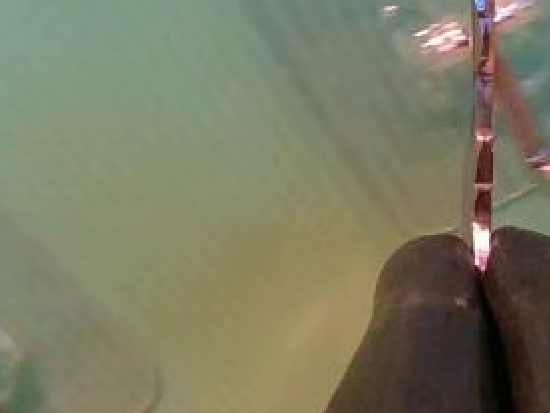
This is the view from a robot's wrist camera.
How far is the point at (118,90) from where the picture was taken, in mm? 120
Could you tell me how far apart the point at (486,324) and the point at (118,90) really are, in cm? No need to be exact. 6
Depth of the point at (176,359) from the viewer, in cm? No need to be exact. 14
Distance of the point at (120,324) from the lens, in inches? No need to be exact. 6
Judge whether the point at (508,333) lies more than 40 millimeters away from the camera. Yes.
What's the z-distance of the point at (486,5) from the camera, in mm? 106
